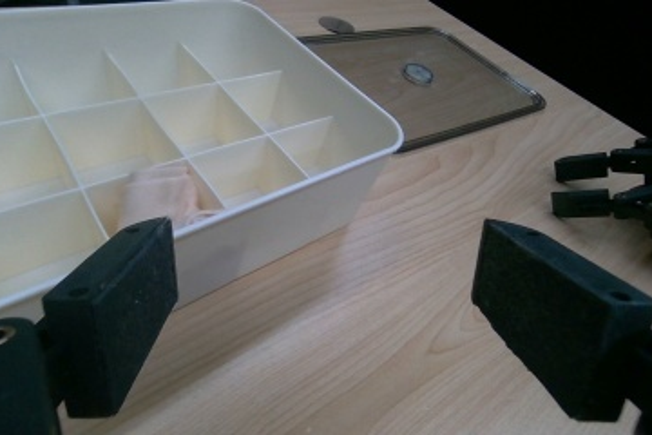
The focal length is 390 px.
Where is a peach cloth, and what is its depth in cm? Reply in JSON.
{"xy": [158, 191], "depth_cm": 19.9}
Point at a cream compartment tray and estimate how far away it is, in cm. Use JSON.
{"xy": [62, 96], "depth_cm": 29.1}
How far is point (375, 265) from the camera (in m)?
0.267
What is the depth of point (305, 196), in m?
0.200
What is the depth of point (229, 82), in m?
0.289
